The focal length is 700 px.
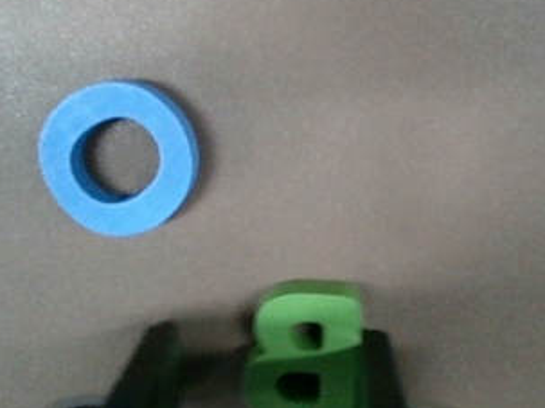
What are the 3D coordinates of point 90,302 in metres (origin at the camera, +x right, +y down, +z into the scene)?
(-0.041, 0.022, 0.162)

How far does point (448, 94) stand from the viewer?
0.14 m

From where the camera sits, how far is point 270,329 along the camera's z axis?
0.15 meters

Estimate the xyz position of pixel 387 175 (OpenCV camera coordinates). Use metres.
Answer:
(0.025, -0.006, 0.148)

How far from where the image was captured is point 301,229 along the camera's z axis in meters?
0.15

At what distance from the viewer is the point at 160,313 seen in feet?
0.53

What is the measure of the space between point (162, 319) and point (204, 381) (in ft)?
0.06

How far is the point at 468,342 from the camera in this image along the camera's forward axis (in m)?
0.16

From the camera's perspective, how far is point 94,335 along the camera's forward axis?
0.538ft

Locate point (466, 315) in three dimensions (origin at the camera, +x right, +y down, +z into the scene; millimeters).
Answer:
(43, 24, 154)

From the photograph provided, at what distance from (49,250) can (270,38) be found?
2.70 inches

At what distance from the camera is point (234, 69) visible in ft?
0.48

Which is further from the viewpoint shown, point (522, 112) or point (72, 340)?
point (72, 340)

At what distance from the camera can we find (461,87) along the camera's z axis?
0.14m

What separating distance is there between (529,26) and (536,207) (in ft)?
0.13

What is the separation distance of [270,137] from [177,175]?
0.070 feet

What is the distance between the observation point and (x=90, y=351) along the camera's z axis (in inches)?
6.50

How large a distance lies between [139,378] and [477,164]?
3.20 inches
